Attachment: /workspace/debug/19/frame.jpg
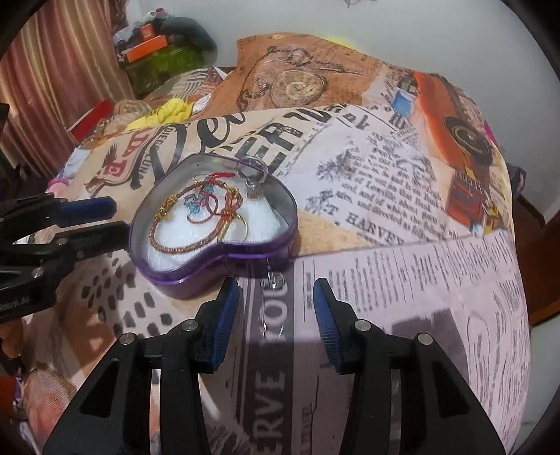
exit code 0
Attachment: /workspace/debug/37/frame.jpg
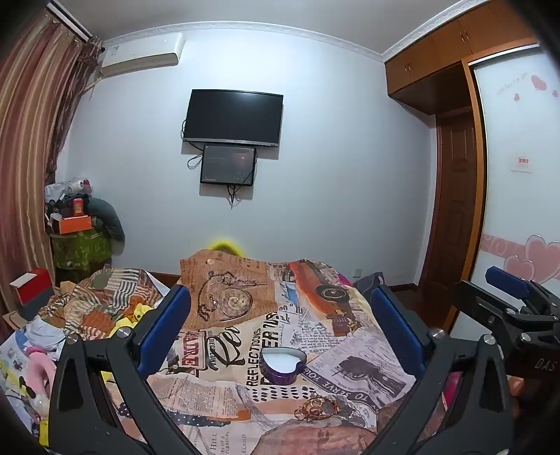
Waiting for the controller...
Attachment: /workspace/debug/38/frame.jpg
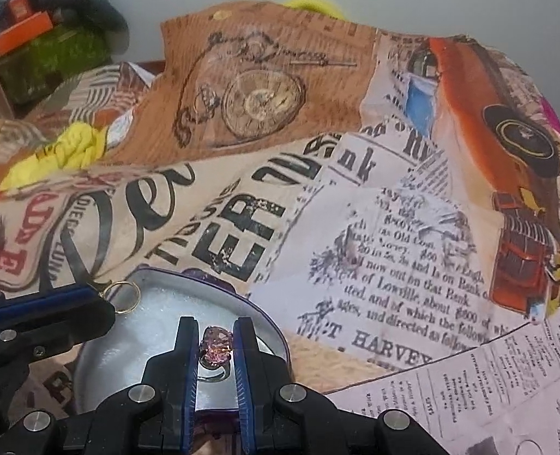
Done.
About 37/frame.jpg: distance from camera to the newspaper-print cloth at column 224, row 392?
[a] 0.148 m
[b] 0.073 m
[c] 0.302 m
c
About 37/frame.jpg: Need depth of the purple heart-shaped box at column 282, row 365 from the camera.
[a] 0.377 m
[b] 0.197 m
a
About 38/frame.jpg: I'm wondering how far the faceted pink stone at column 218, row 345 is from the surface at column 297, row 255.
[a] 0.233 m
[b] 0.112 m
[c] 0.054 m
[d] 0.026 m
b
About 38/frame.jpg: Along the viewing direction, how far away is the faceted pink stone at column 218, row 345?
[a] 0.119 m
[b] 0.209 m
a
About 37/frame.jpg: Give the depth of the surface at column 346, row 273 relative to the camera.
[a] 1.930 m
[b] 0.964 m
a
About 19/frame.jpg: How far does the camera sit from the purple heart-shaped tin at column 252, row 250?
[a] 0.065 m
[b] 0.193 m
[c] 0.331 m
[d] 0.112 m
d
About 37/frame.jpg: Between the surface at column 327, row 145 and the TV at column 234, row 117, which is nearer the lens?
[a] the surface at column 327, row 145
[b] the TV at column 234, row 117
b
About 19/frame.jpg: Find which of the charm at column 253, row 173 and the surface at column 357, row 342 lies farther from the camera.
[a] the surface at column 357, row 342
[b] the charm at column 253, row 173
b
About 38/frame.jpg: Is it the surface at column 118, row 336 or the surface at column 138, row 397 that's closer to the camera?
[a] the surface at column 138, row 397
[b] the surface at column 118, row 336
a
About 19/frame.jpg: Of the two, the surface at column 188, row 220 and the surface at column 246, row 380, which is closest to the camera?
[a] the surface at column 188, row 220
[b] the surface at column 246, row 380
b
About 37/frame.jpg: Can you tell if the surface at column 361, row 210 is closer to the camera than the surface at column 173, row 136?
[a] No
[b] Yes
a
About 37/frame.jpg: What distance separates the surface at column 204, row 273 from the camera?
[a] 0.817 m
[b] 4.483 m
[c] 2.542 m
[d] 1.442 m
a
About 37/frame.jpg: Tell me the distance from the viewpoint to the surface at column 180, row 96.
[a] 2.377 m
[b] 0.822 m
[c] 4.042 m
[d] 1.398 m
d
